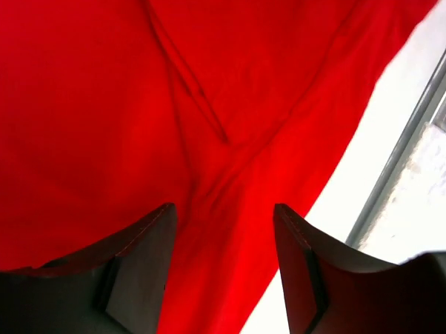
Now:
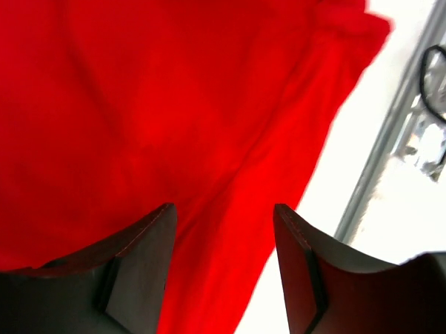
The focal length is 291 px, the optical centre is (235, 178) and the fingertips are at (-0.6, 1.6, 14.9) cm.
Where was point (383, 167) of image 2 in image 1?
[420, 136]
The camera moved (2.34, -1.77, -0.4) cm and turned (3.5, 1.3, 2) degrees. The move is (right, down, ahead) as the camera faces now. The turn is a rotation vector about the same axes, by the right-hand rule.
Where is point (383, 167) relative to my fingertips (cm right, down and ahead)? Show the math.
Match in image 1: (420, 136)
Lens distortion: small
With the camera's turn undone = (420, 136) rotated by (-3.5, -1.3, -2) degrees = (408, 148)
Parallax in x = 408 - 383 = 25 px
Pixels from centre = 408 - 235 = 173 px
Depth = (focal length * move right - pixels from centre * move ahead) / parallax = (291 * 2.34 - 173 * (-0.4)) / 25 = (680.94 - (-69.2)) / 25 = 750.14 / 25 = 30.0 cm
Right of the camera ≈ 15.4 cm
Down from the camera ≈ -1.2 cm
Offset = (right, down, depth) - fingertips = (15.4, -1.2, 30.0) - (-0.6, 1.6, 14.9) = (16.0, -2.8, 15.1) cm
Would the fingertips close on that exact spot? no
